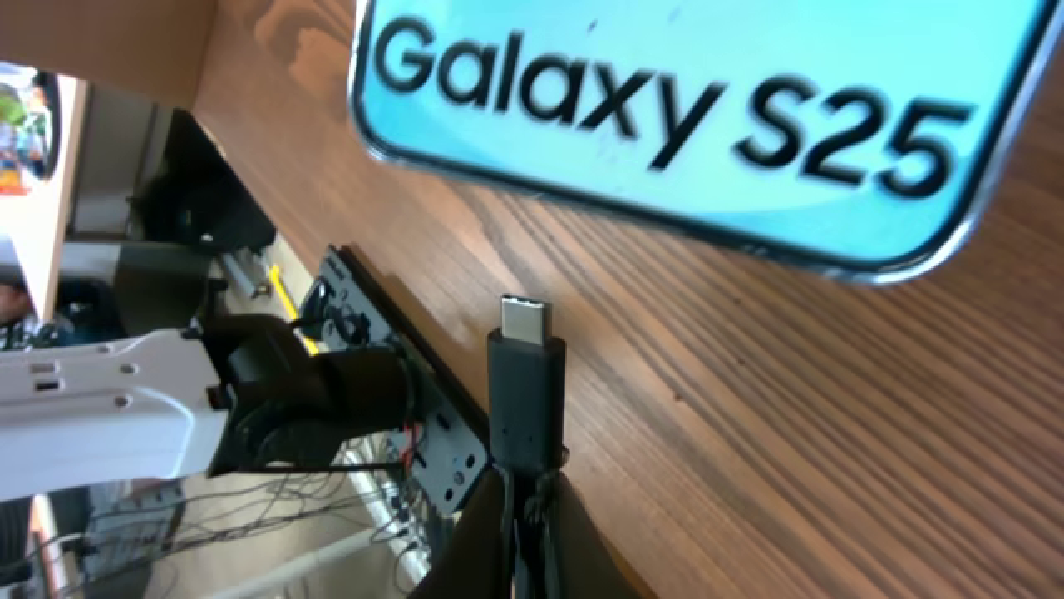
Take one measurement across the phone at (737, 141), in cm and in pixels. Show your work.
Real size ≈ 6.7 cm
Opposite edges: (364, 141), (1011, 141)
Size in pixels = 1011 − 364 = 647 px
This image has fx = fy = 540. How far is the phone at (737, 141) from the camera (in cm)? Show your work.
Distance from the camera = focal length × real size / size in pixels = 540 × 6.7 / 647 = 5.6 cm
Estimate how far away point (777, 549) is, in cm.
26.3
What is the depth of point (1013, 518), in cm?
20.9
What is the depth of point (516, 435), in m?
0.09
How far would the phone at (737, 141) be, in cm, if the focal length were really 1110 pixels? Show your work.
Distance from the camera = focal length × real size / size in pixels = 1110 × 6.7 / 647 = 11.5 cm
